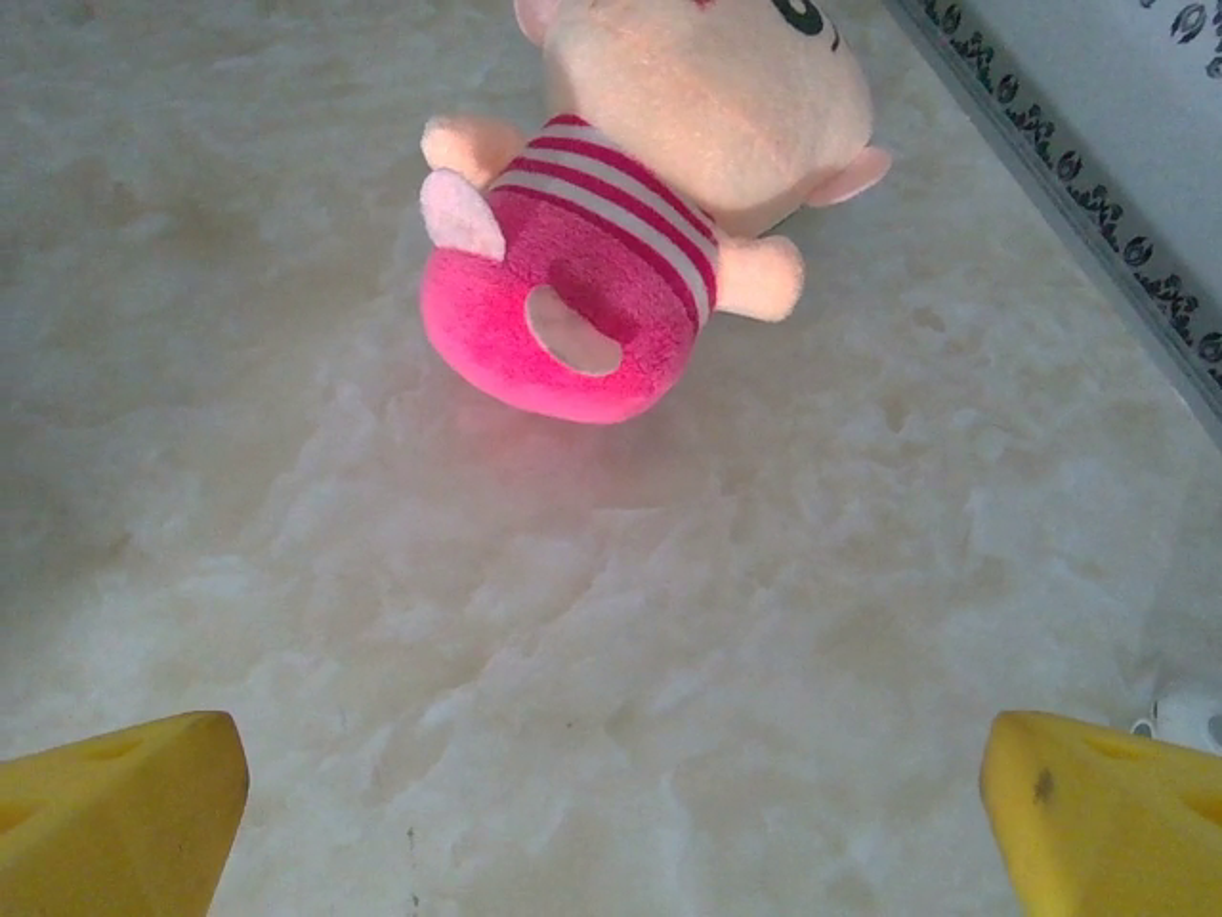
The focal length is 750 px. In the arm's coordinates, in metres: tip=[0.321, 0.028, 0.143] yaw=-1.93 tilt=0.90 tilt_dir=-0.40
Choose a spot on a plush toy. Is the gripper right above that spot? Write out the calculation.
Plush toy: at (592, 237)
Going straight down, the gripper lands at: (588, 793)
Gap right in the picture ≈ -0.001 m
Gap up in the picture ≈ 0.143 m
Picture right, in the arm's axes = (cos(yaw), sin(yaw)) = (cos(-1.93), sin(-1.93)) = (-0.352, -0.936)
Picture up, in the arm's axes = (-sin(yaw), cos(yaw)) = (0.936, -0.352)
Move = gap right · picture right + gap up · picture up = -0.001 · (-0.352, -0.936) + 0.143 · (0.936, -0.352) = (0.134, -0.049) m
Target = tip + move = (0.321, 0.028) + (0.134, -0.049) = (0.455, -0.021) m
Length of the move = √(0.134² + (-0.049)²) = 0.143 m
Lined up (within 0.02 m)? 0.143 ≥ 0.02, so no
